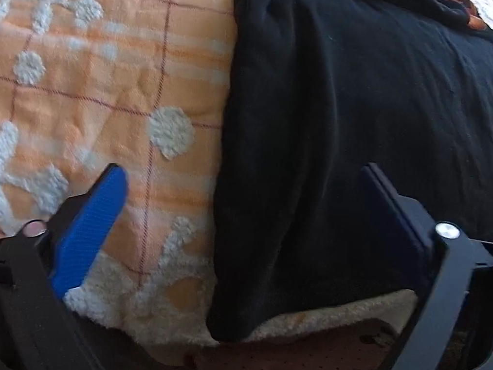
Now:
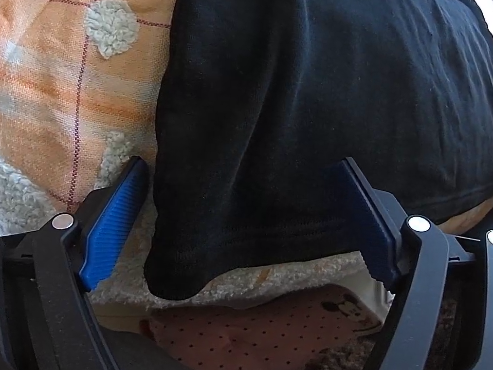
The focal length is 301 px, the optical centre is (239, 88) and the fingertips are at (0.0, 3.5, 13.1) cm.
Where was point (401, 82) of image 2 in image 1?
[422, 151]
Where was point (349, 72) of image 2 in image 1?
[375, 153]
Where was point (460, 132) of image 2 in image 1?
[481, 182]
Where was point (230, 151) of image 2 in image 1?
[275, 232]
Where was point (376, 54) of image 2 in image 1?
[399, 131]
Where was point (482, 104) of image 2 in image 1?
out of view
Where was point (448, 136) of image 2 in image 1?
[468, 189]
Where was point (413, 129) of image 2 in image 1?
[433, 193]
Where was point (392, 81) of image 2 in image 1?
[413, 151]
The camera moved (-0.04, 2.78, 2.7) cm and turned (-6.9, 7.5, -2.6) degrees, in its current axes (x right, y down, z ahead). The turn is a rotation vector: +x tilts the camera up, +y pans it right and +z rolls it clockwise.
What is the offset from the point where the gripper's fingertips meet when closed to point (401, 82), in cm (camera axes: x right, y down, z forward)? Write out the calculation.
In image 1: (422, 151)
Lens distortion: too large to triangulate
Depth ≈ 16.1 cm
Right of the camera ≈ 9.7 cm
Down from the camera ≈ -0.3 cm
Offset = (right, down, depth) − fingertips = (9.7, -0.3, 16.1) − (0.0, 3.5, 13.1) = (9.7, -3.8, 3.0) cm
Between the fingers? no
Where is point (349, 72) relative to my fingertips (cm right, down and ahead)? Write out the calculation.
In image 1: (375, 153)
Lens distortion: too large to triangulate
Depth ≈ 14.4 cm
Right of the camera ≈ 5.6 cm
Down from the camera ≈ -0.8 cm
Offset = (right, down, depth) − fingertips = (5.6, -0.8, 14.4) − (0.0, 3.5, 13.1) = (5.6, -4.3, 1.3) cm
Between the fingers? no
